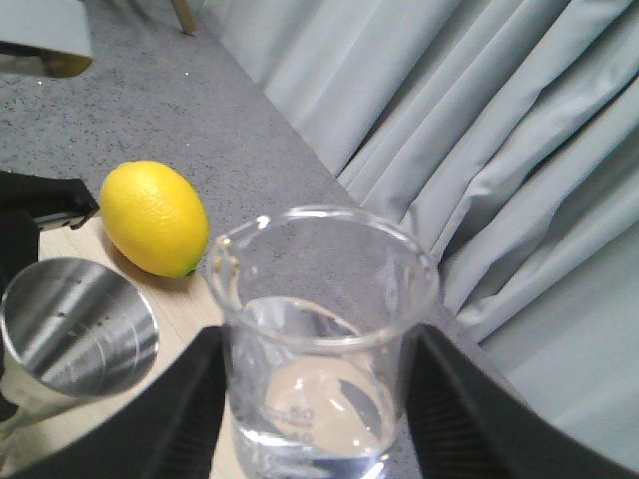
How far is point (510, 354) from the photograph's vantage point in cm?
60.2

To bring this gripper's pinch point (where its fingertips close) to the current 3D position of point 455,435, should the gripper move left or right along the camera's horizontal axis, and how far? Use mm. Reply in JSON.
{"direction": "right", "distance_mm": 22}

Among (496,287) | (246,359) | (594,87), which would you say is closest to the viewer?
(246,359)

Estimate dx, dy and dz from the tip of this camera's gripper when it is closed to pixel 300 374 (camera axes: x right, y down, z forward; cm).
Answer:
(-0.5, -0.3, -1.9)

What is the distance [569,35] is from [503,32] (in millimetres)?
65

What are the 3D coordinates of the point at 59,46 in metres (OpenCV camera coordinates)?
(-0.086, -0.060, 0.162)

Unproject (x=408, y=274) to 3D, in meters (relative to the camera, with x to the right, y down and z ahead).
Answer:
(0.019, 0.010, 0.109)

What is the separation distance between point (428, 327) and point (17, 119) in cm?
42.1

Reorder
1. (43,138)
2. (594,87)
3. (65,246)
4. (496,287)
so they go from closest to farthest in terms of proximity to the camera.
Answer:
(65,246)
(43,138)
(594,87)
(496,287)

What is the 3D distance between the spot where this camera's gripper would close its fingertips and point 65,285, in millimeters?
88

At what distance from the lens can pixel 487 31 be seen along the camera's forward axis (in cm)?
54.1

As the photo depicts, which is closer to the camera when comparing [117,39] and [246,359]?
[246,359]

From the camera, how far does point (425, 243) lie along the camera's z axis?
0.617m

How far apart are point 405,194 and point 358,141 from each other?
0.104 meters

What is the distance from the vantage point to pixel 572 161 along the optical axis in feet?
1.641

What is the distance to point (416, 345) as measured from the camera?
0.107 metres

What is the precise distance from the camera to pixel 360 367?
0.325ft

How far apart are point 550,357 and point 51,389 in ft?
1.878

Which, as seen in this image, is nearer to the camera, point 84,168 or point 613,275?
point 84,168

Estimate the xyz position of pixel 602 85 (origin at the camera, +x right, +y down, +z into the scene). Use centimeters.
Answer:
(27.3, -14.0, 48.1)

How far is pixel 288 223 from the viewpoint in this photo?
116mm

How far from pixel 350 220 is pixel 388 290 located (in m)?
0.019

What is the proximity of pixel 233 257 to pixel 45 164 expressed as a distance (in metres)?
0.347

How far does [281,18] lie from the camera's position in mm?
722

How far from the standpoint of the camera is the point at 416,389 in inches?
4.28

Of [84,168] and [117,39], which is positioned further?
[117,39]

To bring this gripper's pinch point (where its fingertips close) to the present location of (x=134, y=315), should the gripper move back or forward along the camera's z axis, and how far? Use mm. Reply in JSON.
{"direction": "forward", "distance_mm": 43}
